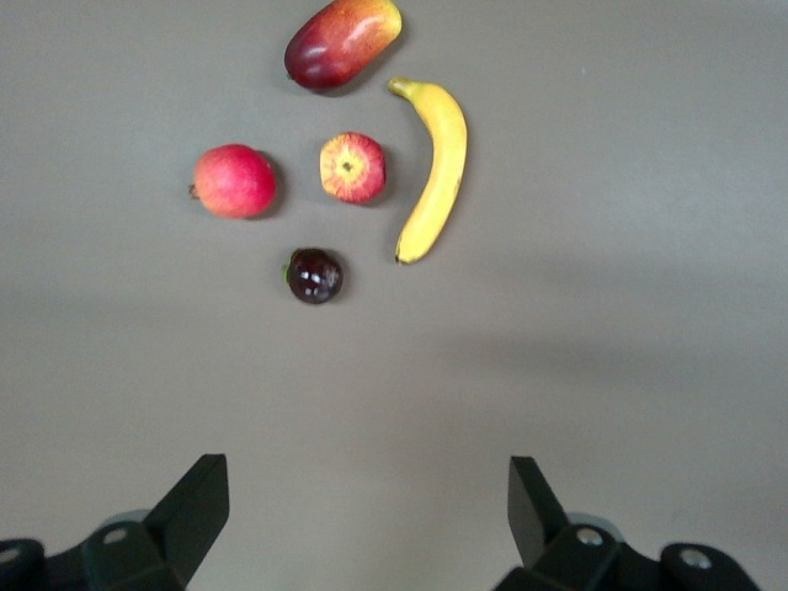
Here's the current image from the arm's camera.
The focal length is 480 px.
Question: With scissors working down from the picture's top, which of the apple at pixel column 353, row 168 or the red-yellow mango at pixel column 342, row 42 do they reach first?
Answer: the red-yellow mango

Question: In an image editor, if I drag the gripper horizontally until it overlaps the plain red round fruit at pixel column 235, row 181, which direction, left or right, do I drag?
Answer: left

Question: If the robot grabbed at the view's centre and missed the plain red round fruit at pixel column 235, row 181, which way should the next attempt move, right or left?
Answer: left

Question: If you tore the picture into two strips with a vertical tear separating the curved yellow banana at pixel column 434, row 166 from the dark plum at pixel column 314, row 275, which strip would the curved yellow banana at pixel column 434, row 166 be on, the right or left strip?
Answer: right

